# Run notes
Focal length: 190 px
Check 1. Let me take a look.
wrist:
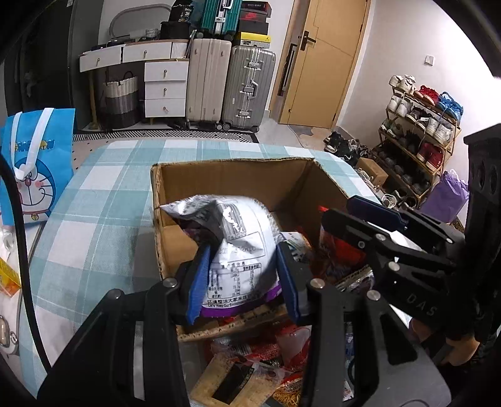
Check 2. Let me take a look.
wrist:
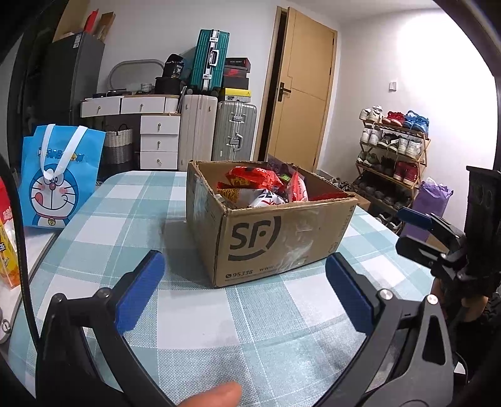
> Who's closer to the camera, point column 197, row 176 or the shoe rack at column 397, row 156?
Point column 197, row 176
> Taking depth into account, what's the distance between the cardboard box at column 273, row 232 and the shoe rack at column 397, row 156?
6.8 ft
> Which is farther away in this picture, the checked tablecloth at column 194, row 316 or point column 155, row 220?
Point column 155, row 220
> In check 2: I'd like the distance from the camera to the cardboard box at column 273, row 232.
0.8 ft
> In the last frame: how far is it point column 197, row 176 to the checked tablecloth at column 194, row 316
0.6 ft
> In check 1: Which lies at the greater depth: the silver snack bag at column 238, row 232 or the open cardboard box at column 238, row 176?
The open cardboard box
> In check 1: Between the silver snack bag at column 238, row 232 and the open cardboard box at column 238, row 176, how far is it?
0.5 ft
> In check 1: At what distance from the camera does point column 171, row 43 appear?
3.9 ft
